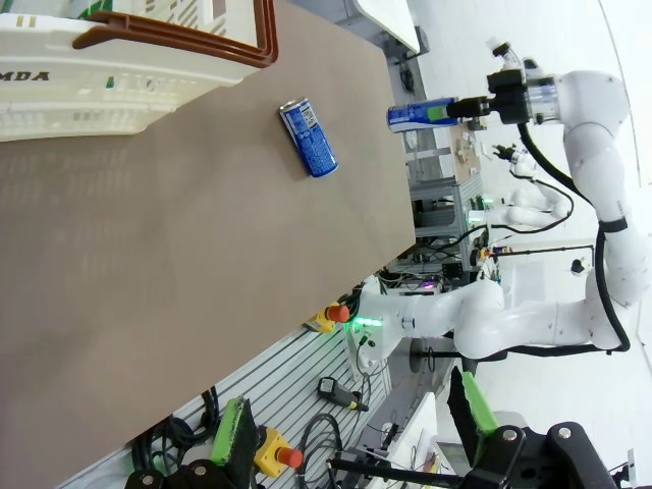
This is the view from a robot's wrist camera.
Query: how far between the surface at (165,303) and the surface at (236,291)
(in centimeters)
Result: about 13.9 cm
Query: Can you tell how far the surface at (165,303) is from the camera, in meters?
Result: about 0.432 m
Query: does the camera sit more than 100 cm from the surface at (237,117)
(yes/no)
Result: no
